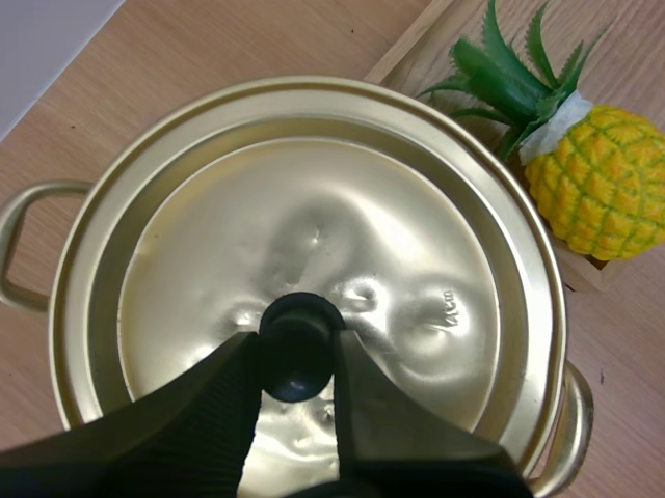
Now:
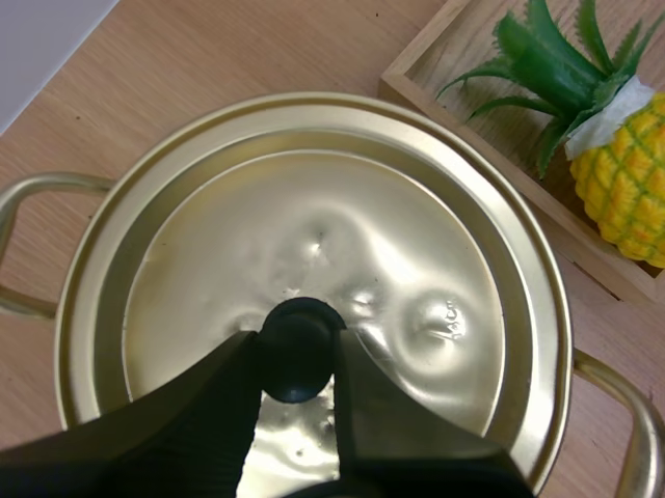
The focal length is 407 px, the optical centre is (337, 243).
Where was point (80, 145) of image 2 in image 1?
[75, 153]
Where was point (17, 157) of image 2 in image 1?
[14, 164]
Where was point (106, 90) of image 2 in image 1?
[99, 101]
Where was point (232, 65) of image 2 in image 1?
[218, 78]
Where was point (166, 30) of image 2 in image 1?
[156, 45]
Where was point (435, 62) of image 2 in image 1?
[405, 75]
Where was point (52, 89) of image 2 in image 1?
[47, 100]
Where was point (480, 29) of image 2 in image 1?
[446, 45]
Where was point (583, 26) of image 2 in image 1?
[532, 47]
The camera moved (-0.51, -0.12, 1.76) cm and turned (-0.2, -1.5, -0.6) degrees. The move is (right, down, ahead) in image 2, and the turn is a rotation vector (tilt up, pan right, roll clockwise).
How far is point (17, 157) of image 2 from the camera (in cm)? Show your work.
Match in image 1: (14, 164)
Lens distortion: small
Without the rotation = (14, 164) rotated by (0.2, 1.5, 0.6) degrees = (32, 161)
Shift in x = 32 − 17 = 15 px
Pixels from centre = 32 − 337 = -305 px
Depth = (focal length × move right − pixels from centre × move ahead) ÷ shift = (407 × (-0.51) − (-305) × 1.76) ÷ 15 = (-207.57 − (-536.8)) ÷ 15 = 329.23 ÷ 15 = 21.9 cm
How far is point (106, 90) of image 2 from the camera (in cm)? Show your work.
Match in image 1: (99, 101)
Lens distortion: small
Without the rotation = (99, 101) rotated by (0.2, 1.5, 0.6) degrees = (114, 99)
Shift in y = 99 − 90 = 9 px, too small to triangulate
Depth by eye ≈ 22.1 cm
